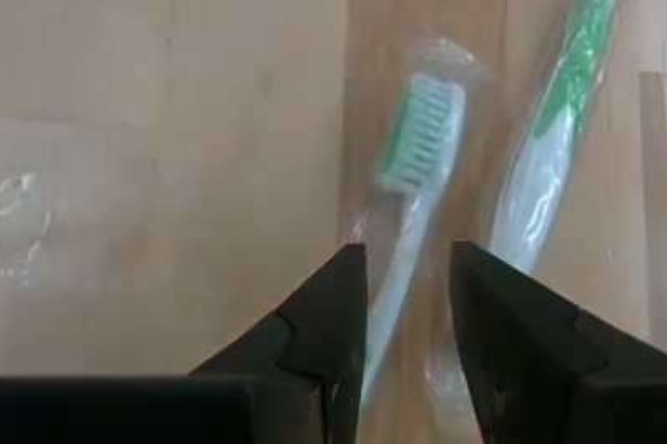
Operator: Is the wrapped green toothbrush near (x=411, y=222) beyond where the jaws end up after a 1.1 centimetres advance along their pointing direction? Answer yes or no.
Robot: Yes.
